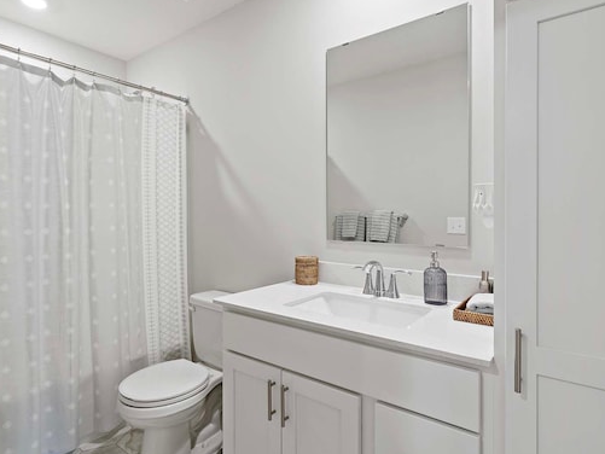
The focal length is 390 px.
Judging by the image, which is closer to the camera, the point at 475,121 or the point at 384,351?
the point at 384,351

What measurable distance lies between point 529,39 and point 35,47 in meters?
2.68

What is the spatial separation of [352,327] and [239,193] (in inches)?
50.0

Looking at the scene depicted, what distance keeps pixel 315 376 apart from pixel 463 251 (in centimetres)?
75

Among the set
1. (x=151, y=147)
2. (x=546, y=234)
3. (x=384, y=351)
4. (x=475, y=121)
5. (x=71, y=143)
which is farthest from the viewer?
(x=151, y=147)

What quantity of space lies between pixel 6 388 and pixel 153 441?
0.70 meters

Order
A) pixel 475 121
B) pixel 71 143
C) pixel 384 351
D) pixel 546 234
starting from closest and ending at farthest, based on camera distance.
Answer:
pixel 546 234
pixel 384 351
pixel 475 121
pixel 71 143

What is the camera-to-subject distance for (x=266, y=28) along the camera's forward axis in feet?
6.74

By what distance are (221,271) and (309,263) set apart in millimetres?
745

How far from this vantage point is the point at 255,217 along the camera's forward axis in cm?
216

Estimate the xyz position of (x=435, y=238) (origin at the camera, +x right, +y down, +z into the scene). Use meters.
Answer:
(0.53, 0.05, 1.59)

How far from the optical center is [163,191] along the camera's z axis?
2267 millimetres

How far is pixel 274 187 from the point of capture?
2.07 meters

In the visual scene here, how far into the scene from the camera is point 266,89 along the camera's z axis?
2067 mm

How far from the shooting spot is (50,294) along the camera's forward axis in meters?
1.78

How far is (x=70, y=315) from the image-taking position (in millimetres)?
1854

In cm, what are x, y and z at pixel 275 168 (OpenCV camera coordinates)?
(-15, -31, 206)

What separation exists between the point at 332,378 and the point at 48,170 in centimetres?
161

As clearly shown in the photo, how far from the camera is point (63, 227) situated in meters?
1.82

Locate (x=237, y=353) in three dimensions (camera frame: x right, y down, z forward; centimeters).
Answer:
(-25, 48, 148)

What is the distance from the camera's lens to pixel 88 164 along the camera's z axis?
6.32 feet

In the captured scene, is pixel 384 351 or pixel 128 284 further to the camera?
pixel 128 284

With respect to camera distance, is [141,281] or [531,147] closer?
[531,147]
